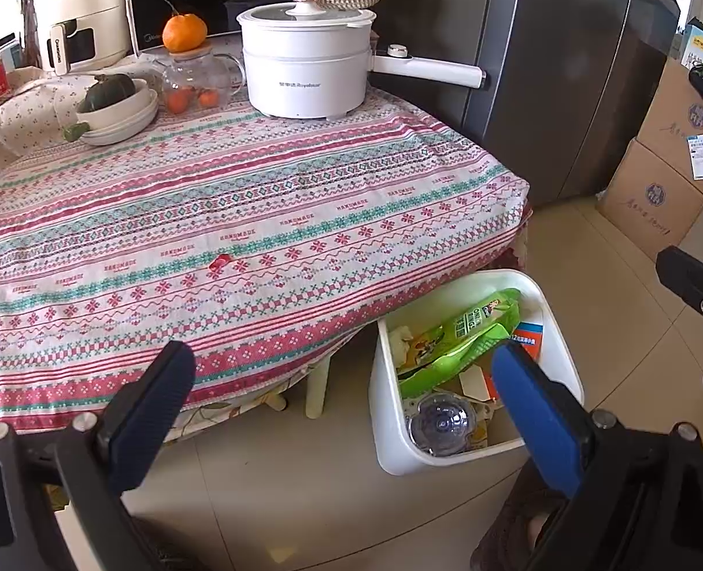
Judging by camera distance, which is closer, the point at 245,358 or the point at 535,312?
the point at 245,358

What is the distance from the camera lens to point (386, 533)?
0.450 metres

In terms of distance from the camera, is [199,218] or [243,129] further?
[243,129]

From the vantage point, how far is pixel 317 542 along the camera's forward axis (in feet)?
1.425

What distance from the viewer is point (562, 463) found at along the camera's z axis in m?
0.069

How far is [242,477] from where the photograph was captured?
19.12 inches

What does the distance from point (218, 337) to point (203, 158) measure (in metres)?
0.307

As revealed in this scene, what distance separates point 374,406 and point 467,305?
198 millimetres

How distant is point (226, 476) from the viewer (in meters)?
0.482

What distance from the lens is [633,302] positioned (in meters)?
0.747

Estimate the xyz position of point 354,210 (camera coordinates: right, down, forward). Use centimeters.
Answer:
(0.3, -8.8, 41.4)

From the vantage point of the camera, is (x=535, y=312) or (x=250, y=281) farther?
(x=535, y=312)

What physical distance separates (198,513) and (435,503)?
369mm

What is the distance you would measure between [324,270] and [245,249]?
8.9 cm

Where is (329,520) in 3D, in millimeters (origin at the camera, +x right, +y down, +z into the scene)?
(-31, 362, 458)

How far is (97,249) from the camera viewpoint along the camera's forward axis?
13.50 inches

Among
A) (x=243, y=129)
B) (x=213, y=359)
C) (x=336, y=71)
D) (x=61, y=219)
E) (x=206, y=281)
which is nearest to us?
(x=213, y=359)

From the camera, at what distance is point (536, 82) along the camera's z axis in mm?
533

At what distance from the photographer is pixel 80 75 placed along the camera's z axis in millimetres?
482

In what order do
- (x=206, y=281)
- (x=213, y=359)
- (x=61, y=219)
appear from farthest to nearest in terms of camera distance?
(x=61, y=219) > (x=206, y=281) > (x=213, y=359)

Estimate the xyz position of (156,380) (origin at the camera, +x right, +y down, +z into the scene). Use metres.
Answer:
(-0.054, 0.028, 0.087)

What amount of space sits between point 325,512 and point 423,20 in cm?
96.5

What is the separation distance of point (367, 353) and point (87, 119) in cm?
64.6
